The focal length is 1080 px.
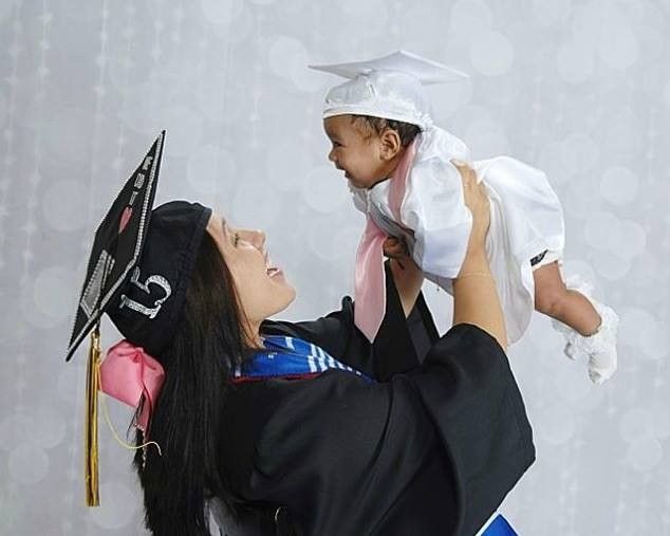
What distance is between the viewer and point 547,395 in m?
1.95

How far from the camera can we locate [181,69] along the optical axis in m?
1.76

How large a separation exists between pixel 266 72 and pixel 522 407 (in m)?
0.84

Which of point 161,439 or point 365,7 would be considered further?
point 365,7

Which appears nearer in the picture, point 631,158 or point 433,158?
point 433,158

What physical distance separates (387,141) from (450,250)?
172mm

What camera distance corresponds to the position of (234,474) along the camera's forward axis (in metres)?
1.14

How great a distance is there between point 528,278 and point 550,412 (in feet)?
2.24

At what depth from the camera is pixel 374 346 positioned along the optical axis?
4.68 ft

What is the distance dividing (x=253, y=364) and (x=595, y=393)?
953 millimetres

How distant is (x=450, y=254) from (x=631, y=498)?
96 centimetres

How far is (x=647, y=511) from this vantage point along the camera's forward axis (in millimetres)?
2016

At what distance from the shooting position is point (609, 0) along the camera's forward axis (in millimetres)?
1952

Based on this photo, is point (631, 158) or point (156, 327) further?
point (631, 158)

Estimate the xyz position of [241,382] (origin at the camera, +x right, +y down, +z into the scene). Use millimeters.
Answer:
(-102, 124, 1179)

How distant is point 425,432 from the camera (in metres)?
1.12

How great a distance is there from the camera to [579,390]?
196 centimetres

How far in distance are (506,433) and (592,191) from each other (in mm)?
892

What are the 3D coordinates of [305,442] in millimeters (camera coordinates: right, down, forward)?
(-29, 177, 1100)

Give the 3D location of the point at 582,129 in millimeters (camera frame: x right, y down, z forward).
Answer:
(442, -247, 1932)

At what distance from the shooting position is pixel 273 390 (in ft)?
3.70
